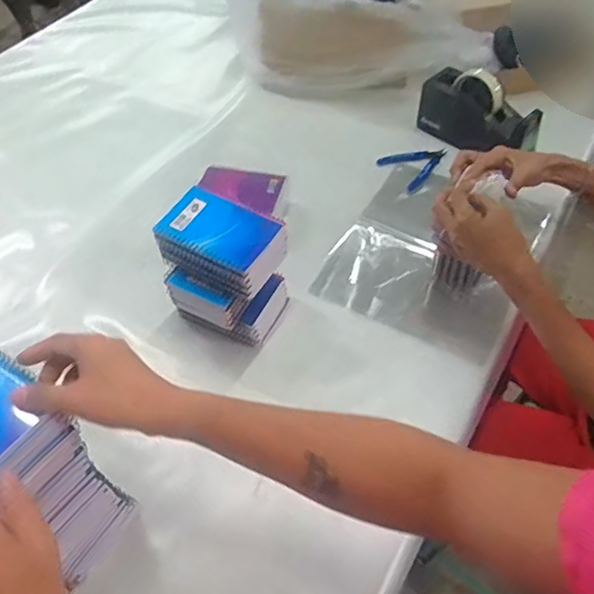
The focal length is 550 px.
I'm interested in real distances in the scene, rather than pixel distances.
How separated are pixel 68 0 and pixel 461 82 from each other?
5.401ft

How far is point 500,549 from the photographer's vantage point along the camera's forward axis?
358 millimetres

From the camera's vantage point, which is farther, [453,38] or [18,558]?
[453,38]

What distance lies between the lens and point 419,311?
34.64 inches

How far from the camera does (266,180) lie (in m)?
0.871

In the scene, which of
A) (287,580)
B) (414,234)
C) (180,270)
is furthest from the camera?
(414,234)

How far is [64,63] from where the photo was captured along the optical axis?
4.135 feet

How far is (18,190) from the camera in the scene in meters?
1.108

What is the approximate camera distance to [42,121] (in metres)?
1.195

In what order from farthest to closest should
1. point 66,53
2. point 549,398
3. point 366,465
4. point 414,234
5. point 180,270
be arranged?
point 66,53, point 549,398, point 414,234, point 180,270, point 366,465

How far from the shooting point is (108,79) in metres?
1.233

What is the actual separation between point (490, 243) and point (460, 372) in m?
0.178

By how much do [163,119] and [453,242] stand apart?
0.759 metres

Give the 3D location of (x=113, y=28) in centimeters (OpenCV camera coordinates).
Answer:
(-44.7, -65.5, 134.0)

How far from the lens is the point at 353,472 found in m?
0.416

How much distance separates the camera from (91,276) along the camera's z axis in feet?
2.975

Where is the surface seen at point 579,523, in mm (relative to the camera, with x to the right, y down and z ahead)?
(152, 122, 299)

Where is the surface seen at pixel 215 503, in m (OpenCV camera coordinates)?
(-0.094, 0.240, 0.641)

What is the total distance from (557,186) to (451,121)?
24.6cm

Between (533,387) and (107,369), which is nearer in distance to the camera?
(107,369)

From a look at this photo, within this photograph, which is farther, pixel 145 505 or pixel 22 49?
pixel 22 49

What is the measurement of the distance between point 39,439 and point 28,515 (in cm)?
8.9

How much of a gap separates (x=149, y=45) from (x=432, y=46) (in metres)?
0.679
